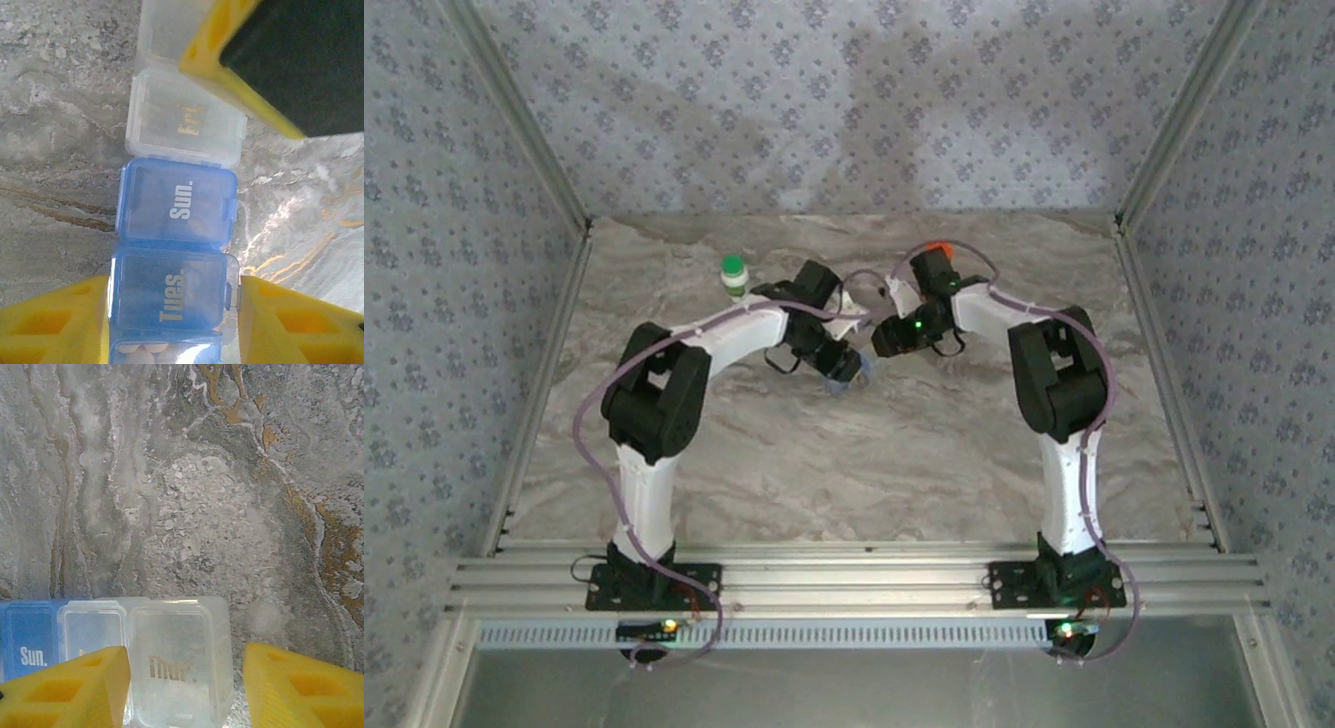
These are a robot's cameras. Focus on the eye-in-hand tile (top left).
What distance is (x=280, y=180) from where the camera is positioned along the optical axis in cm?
13.7

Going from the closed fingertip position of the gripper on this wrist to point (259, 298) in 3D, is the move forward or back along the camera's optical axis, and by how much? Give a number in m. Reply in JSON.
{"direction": "back", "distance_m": 0.017}

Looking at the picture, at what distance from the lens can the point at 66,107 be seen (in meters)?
0.109

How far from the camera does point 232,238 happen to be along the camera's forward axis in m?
0.132

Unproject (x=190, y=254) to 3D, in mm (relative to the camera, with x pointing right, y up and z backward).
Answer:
(3, -23, -95)

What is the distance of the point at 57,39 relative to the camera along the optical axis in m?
0.106

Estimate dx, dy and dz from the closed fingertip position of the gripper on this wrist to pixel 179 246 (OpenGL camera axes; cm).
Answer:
(0.2, 1.4, -0.5)

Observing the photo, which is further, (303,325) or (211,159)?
(211,159)

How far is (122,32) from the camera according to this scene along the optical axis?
0.113 m

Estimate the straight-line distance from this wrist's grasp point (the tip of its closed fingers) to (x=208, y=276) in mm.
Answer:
12

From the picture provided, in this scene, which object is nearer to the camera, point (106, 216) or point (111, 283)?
point (111, 283)

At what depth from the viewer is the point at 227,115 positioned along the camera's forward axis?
0.343ft

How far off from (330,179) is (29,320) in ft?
0.448

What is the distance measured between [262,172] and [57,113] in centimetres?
8.8

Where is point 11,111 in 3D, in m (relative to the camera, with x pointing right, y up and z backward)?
(-0.061, 0.025, -0.103)

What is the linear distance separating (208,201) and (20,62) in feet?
0.272

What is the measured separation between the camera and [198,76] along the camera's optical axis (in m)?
0.074

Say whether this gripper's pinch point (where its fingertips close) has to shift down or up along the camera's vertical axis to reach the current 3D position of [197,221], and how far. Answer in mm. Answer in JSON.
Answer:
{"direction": "up", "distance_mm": 22}

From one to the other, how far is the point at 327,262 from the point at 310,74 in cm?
11.8

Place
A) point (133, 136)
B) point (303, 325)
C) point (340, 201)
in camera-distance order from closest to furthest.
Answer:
point (303, 325) < point (133, 136) < point (340, 201)

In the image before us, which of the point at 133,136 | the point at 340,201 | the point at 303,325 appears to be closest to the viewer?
the point at 303,325

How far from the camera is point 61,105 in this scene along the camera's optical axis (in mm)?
108

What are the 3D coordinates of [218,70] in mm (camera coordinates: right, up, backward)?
(7, 23, -61)

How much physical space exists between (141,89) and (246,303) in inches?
2.82

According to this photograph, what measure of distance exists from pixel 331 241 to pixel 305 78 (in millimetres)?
112

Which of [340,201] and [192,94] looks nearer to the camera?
[192,94]

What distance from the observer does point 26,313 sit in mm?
67
